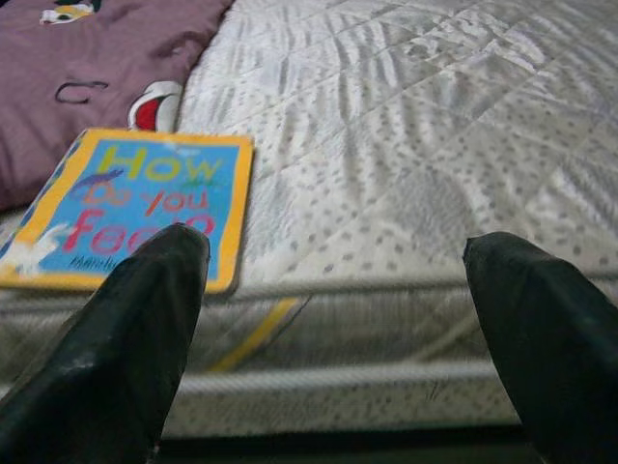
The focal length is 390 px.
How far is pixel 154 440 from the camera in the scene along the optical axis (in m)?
0.071

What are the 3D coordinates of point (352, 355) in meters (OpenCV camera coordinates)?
(0.032, 0.092, 0.284)

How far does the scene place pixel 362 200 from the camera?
33.4 centimetres

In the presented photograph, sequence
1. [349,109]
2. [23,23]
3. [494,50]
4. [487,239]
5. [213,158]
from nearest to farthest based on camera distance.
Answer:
[487,239] < [213,158] < [349,109] < [494,50] < [23,23]

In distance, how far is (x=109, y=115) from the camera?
0.404 meters

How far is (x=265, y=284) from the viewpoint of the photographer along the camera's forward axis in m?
0.278

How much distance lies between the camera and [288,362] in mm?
285

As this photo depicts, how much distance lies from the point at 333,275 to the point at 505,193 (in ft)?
0.566

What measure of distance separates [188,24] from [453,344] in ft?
1.877

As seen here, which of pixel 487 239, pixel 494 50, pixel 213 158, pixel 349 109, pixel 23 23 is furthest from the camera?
pixel 23 23

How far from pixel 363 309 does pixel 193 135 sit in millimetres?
242

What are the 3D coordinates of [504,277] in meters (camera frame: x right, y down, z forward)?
(0.041, 0.010, 0.083)

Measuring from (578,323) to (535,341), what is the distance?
0.012 m

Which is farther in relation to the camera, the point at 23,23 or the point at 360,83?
the point at 23,23

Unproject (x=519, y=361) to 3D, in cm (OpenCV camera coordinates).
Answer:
(4.2, 2.6, 7.8)

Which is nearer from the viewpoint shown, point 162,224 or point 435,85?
point 162,224

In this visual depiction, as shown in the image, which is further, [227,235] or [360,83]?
[360,83]

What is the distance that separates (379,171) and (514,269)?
11.43 inches

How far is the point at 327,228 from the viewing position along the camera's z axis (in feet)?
1.026

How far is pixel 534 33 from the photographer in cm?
58.3

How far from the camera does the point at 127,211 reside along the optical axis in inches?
12.28

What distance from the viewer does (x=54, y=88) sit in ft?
1.446

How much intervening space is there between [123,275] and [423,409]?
0.335 metres
